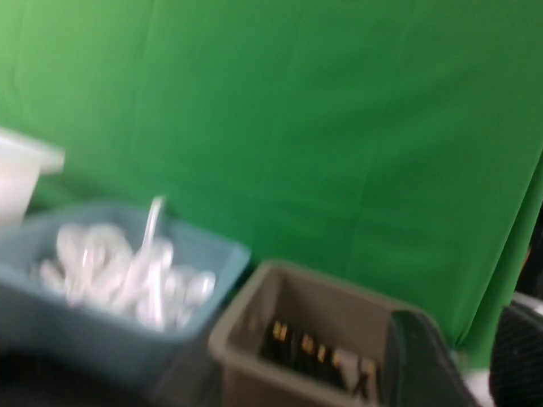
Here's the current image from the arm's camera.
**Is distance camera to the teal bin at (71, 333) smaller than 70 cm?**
Yes.

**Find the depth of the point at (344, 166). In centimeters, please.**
63.1

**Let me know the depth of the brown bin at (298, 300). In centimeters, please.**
66.2

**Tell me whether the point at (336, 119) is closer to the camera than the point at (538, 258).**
Yes.

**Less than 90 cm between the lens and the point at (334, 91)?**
Yes.

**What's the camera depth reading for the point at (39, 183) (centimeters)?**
70.5

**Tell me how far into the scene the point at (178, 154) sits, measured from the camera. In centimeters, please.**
66.8

